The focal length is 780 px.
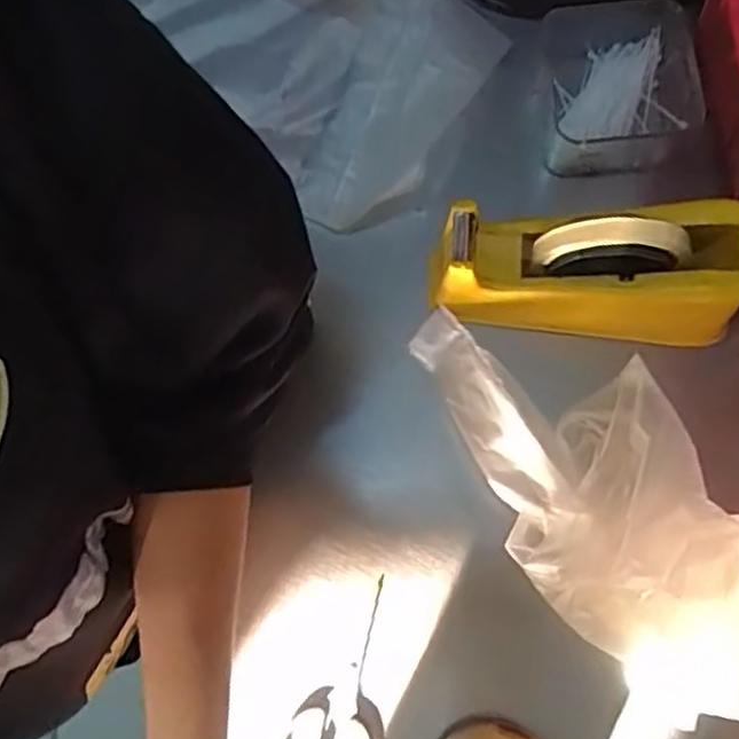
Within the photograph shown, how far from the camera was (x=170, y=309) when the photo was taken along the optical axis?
0.298 meters

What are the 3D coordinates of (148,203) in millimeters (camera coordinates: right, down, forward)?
(-74, -56, 265)

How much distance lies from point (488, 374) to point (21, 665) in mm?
298

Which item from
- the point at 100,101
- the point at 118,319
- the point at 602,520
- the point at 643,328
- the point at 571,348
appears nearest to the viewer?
the point at 100,101

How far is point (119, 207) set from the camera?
260mm

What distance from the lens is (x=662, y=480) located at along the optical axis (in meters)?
0.394

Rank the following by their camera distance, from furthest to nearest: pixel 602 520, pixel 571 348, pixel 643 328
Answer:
pixel 571 348
pixel 643 328
pixel 602 520

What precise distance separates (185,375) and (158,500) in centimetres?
8.6

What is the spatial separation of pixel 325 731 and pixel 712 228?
39.2 cm

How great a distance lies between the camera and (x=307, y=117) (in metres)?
0.575

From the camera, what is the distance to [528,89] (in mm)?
580

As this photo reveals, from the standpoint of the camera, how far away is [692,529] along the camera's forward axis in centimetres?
38.0

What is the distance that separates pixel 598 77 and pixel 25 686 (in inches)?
20.46

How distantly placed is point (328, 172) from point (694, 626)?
0.374m

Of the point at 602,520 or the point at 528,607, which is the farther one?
the point at 528,607

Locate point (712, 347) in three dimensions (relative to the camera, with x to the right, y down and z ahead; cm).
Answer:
(24.5, -1.6, 54.5)

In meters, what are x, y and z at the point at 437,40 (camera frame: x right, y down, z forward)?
(0.047, -0.230, 0.541)

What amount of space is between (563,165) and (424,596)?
31.5cm

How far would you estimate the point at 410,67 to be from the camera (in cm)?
54.0

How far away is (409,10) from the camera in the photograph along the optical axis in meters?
0.566

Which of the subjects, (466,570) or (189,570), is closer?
(189,570)

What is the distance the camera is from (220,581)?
14.65 inches

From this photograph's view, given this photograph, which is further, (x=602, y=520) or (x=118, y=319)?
(x=602, y=520)
